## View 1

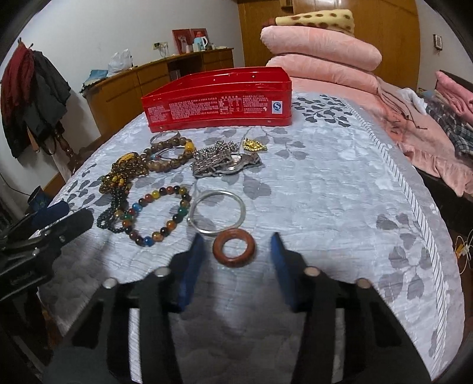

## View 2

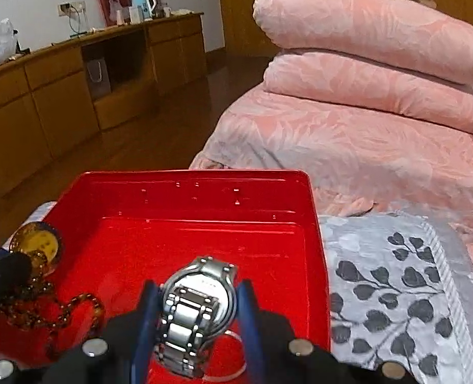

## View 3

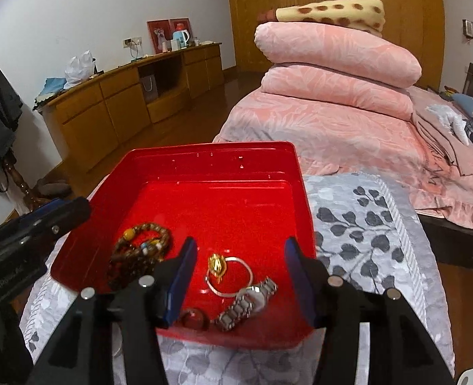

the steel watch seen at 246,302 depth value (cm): 16.6
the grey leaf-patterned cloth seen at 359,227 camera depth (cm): 22.4
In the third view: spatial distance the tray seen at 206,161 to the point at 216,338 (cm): 22.8
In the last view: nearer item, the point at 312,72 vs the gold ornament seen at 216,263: gold ornament seen at 216,263
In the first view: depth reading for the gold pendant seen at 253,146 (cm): 20.9
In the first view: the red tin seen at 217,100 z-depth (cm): 23.3
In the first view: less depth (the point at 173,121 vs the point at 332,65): point at 173,121
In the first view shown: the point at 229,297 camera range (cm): 9.7
